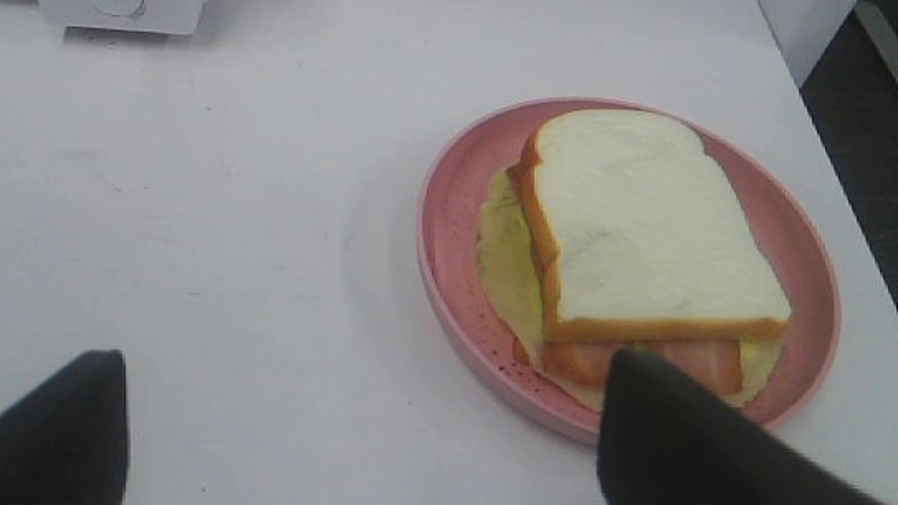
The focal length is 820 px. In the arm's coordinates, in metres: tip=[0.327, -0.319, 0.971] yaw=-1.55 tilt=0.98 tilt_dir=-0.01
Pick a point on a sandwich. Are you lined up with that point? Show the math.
Sandwich: pixel (652, 229)
Spot straight below the gripper: below the image
Gap right in the image ≈ 0.153 m
Gap up in the image ≈ 0.171 m
Image right, in the arm's axes = (cos(yaw), sin(yaw)) = (cos(-1.55), sin(-1.55)) = (0.021, -1.000)
Image up, in the arm's axes = (-sin(yaw), cos(yaw)) = (1.000, 0.021)
Move = gap right × image right + gap up × image up = 0.153 × (0.021, -1.000) + 0.171 × (1.000, 0.021) = (0.174, -0.149) m
Target = tip + move = (0.327, -0.319) + (0.174, -0.149) = (0.501, -0.468) m
Length of the move = √(0.174² + (-0.149)²) = 0.229 m
Lined up (within 0.02 m)? 0.229 ≥ 0.02, so no
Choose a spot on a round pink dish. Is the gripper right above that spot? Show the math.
Round pink dish: pixel (439, 264)
Spot straight below the gripper: below the image
Gap right in the image ≈ 0.057 m
Gap up in the image ≈ 0.173 m
Image right, in the arm's axes = (cos(yaw), sin(yaw)) = (cos(-1.55), sin(-1.55)) = (0.021, -1.000)
Image up, in the arm's axes = (-sin(yaw), cos(yaw)) = (1.000, 0.021)
Move = gap right × image right + gap up × image up = 0.057 × (0.021, -1.000) + 0.173 × (1.000, 0.021) = (0.174, -0.053) m
Target = tip + move = (0.327, -0.319) + (0.174, -0.053) = (0.501, -0.372) m
Length of the move = √(0.174² + (-0.053)²) = 0.182 m
Lined up (within 0.02 m)? 0.182 ≥ 0.02, so no
